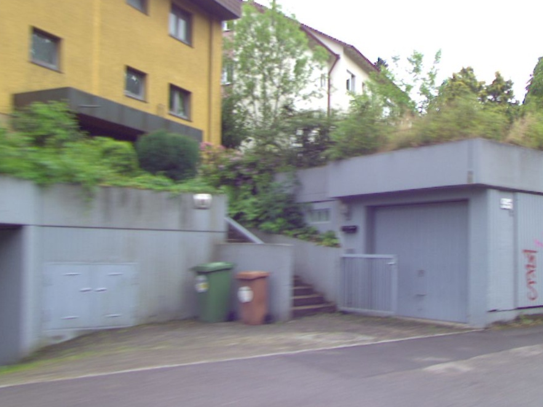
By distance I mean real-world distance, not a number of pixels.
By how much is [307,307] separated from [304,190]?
3.24m

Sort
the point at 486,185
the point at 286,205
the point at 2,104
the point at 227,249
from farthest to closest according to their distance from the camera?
the point at 2,104 > the point at 286,205 > the point at 227,249 > the point at 486,185

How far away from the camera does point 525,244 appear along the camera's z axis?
34.4ft

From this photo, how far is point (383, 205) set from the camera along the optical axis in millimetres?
12319

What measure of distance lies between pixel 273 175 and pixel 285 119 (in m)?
1.33

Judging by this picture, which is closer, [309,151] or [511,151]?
[511,151]

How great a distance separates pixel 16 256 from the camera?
10187 mm

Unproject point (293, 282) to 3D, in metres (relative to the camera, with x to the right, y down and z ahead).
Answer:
(0.47, 1.60, 12.77)

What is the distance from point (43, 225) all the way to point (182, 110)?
11667 mm

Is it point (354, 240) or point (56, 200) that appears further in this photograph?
point (354, 240)

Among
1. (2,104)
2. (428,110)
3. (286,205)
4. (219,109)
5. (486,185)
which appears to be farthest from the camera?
(219,109)

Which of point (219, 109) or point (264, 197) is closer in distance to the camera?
point (264, 197)

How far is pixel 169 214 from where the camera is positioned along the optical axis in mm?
11701

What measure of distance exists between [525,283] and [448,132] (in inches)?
113

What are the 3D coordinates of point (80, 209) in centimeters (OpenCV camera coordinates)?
(-328, 11, 1081)

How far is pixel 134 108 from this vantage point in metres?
16.1

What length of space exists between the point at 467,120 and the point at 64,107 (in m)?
7.62

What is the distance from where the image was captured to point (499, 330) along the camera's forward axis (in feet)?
30.7

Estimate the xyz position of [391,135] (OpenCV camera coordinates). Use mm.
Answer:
(2300, -1245, 11623)

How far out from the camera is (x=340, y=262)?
12342 mm

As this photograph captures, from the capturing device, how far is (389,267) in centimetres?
1157

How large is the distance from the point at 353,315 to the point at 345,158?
305 centimetres

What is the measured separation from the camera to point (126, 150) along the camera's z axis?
12.4m
